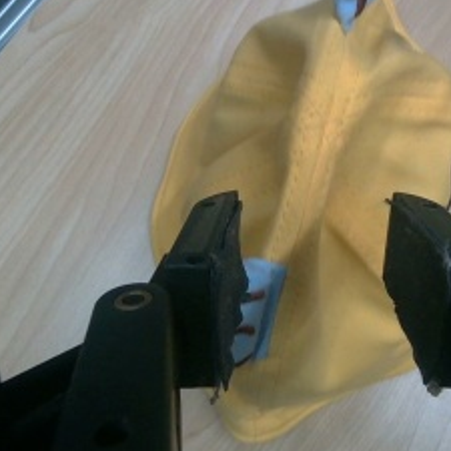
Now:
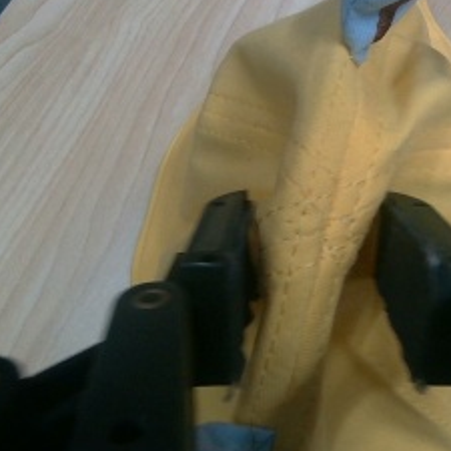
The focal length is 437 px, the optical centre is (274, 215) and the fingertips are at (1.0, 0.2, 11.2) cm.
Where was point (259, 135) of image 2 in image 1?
[270, 91]
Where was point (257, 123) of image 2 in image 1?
[269, 82]
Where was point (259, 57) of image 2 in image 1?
[274, 31]
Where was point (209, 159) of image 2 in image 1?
[230, 111]
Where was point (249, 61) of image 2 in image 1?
[265, 36]
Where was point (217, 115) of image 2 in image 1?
[238, 78]
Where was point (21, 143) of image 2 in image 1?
[54, 113]
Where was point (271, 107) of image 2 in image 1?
[280, 69]
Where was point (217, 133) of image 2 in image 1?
[237, 91]
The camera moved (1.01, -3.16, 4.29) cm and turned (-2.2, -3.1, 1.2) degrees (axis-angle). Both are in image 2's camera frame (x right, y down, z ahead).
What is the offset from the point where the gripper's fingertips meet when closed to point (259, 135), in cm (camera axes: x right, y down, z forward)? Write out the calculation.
Same point in image 1: (270, 91)
Lens distortion: small
With the camera's turn undone = (270, 91) rotated by (2.2, 3.1, -1.2) degrees = (291, 72)
Parallax in y = 72 − 135 = -63 px
Pixels from centre = 72 − 215 = -143 px
Depth = (focal length × move down − pixels from centre × move ahead) ÷ parallax = (437 × (-3.16) − (-143) × 4.29) ÷ (-63) = (-1380.92 − (-613.47)) ÷ (-63) = -767.45 ÷ (-63) = 12.2 cm
Right of the camera = (x − centre x) × depth ÷ focal length = (259 − 274) × 12.2 ÷ 437 = -0.4 cm
Down from the camera = (y − centre y) × depth ÷ focal length = (135 − 215) × 12.2 ÷ 437 = -2.2 cm
From the fingertips = (right, down, depth) − fingertips = (-0.4, -2.2, 12.2) − (1.0, 0.2, 11.2) = (-1.4, -2.4, 1.0) cm
Between the fingers? no
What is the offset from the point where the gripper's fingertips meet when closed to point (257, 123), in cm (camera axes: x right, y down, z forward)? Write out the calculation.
Same point in image 1: (269, 82)
Lens distortion: small
With the camera's turn undone = (269, 82) rotated by (2.2, 3.1, -1.2) degrees = (290, 63)
Parallax in y = 63 − 123 = -60 px
Pixels from centre = 63 − 215 = -152 px
Depth = (focal length × move down − pixels from centre × move ahead) ÷ parallax = (437 × (-3.16) − (-152) × 4.29) ÷ (-60) = (-1380.92 − (-652.08)) ÷ (-60) = -728.84 ÷ (-60) = 12.1 cm
Right of the camera = (x − centre x) × depth ÷ focal length = (257 − 274) × 12.1 ÷ 437 = -0.5 cm
Down from the camera = (y − centre y) × depth ÷ focal length = (123 − 215) × 12.1 ÷ 437 = -2.5 cm
From the fingertips = (right, down, depth) − fingertips = (-0.5, -2.5, 12.1) − (1.0, 0.2, 11.2) = (-1.5, -2.7, 0.9) cm
Between the fingers? no
